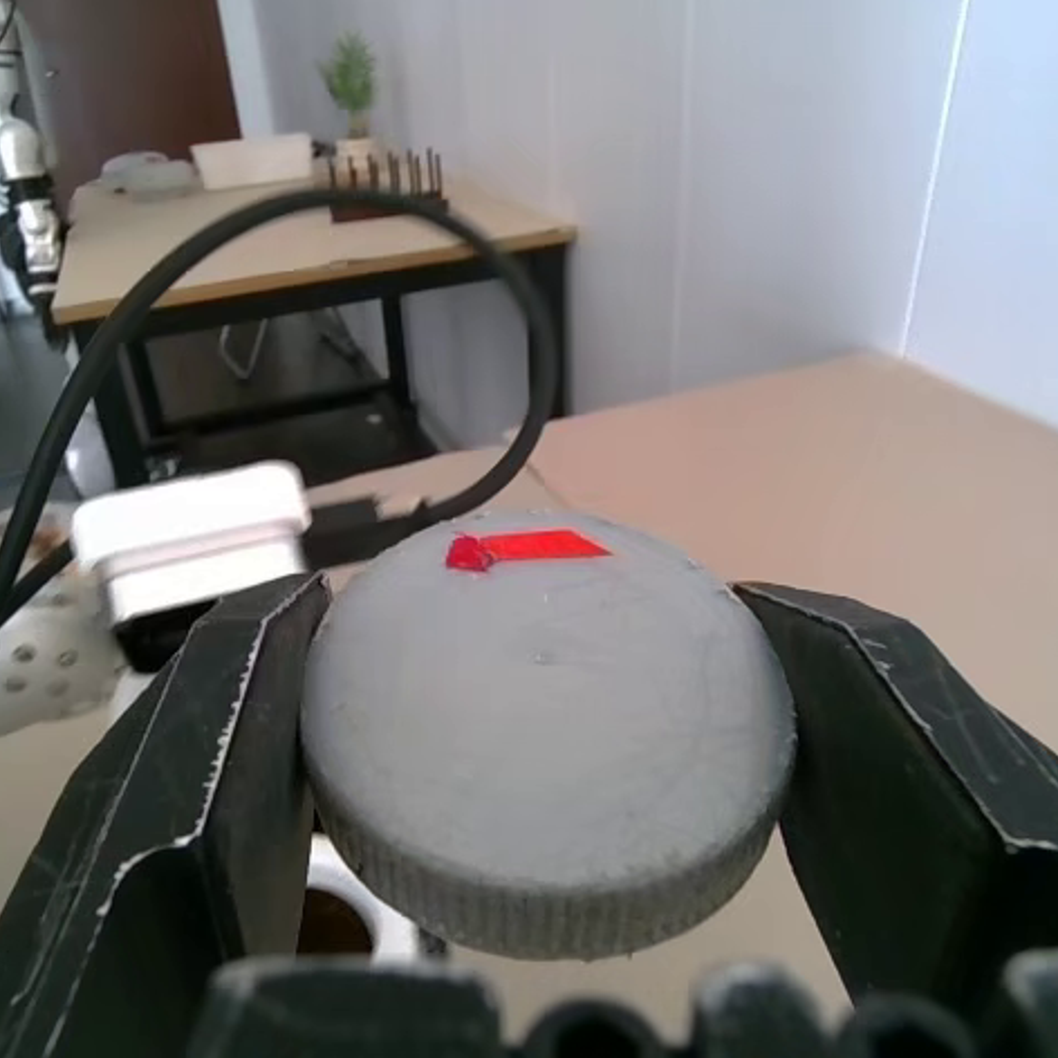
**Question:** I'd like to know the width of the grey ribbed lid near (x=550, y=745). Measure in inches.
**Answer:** 1.8

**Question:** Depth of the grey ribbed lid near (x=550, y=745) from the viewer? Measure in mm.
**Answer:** 77

